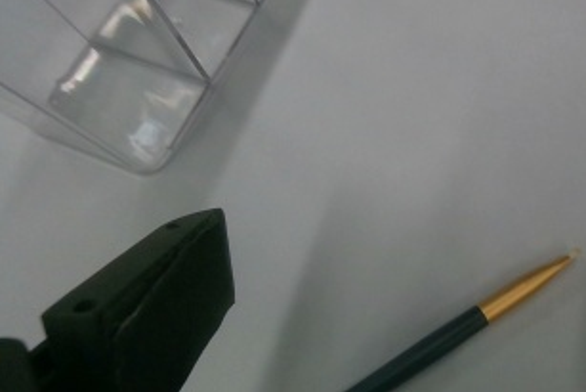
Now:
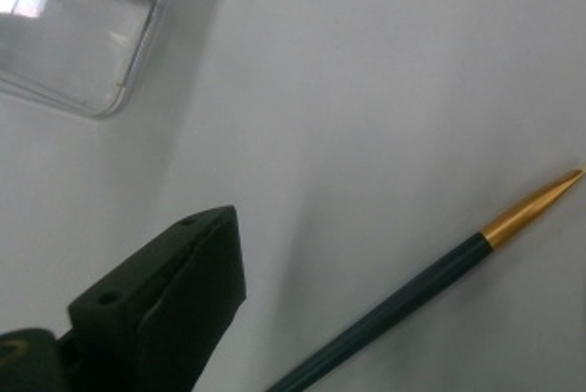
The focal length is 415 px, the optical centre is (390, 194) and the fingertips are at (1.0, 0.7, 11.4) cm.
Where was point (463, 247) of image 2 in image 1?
[461, 319]
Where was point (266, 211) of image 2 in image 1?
[278, 267]
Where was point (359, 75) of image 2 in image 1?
[376, 155]
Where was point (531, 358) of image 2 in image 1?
out of view
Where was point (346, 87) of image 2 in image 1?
[363, 164]
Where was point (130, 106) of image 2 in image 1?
[172, 166]
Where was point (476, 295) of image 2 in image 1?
[472, 367]
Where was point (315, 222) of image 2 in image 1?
[319, 281]
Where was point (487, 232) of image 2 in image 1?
[484, 306]
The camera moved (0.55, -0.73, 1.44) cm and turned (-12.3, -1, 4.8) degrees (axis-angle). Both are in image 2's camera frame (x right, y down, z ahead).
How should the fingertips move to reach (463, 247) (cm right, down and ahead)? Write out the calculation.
Match in image 1: (461, 319)
Lens distortion: small
Corrected for the turn = (461, 319) rotated by (12.3, 1, -4.8) degrees = (472, 220)
Parallax in y = 220 - 247 = -27 px
Pixels from centre = 220 - 194 = 26 px
Depth = (focal length × move down - pixels from centre × move ahead) / parallax = (415 × (-0.73) - 26 × 1.44) / (-27) = (-302.95 - 37.44) / (-27) = -340.39 / (-27) = 12.6 cm
Right of the camera = (x - centre x) × depth / focal length = (463 - 390) × 12.6 / 415 = 2.2 cm
Down from the camera = (y - centre y) × depth / focal length = (247 - 194) × 12.6 / 415 = 1.6 cm
From the fingertips = (right, down, depth) - fingertips = (2.2, 1.6, 12.6) - (1.0, 0.7, 11.4) = (1.2, 0.9, 1.2) cm
Between the fingers? maybe
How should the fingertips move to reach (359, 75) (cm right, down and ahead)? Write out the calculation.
Match in image 1: (376, 155)
Lens distortion: small
Corrected for the turn = (376, 155) rotated by (12.3, 1, -4.8) degrees = (376, 63)
Parallax in x = 376 - 359 = 17 px
Pixels from centre = 376 - 390 = -14 px
Depth = (focal length × move right - pixels from centre × move ahead) / parallax = (415 × 0.55 - (-14) × 1.44) / 17 = (228.25 - (-20.16)) / 17 = 248.41 / 17 = 14.6 cm
Right of the camera = (x - centre x) × depth / focal length = (359 - 390) × 14.6 / 415 = -1.1 cm
Down from the camera = (y - centre y) × depth / focal length = (75 - 194) × 14.6 / 415 = -4.2 cm
From the fingertips = (right, down, depth) - fingertips = (-1.1, -4.2, 14.6) - (1.0, 0.7, 11.4) = (-2.1, -4.9, 3.2) cm
Between the fingers? no
